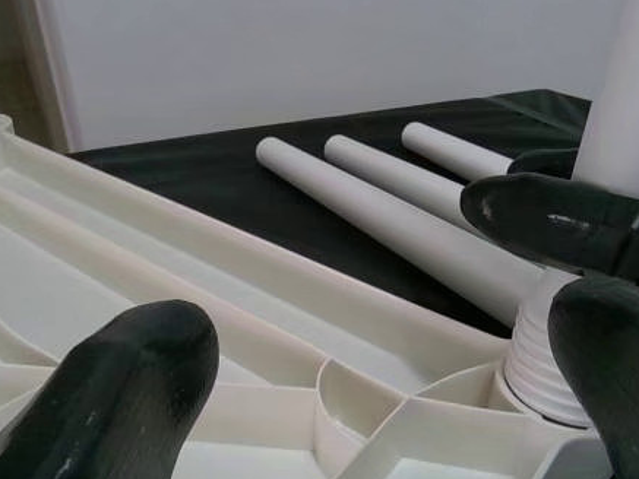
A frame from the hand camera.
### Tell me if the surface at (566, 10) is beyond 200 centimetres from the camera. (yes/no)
no

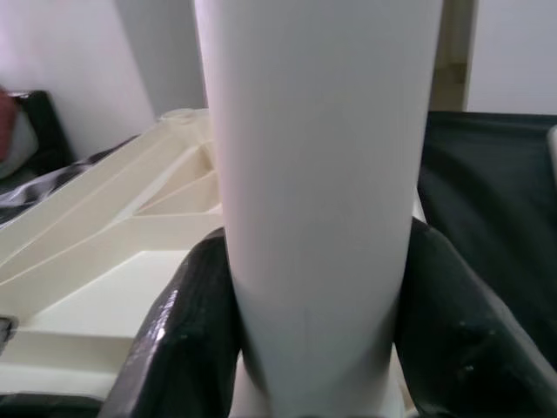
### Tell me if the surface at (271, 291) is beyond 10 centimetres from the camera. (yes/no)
no

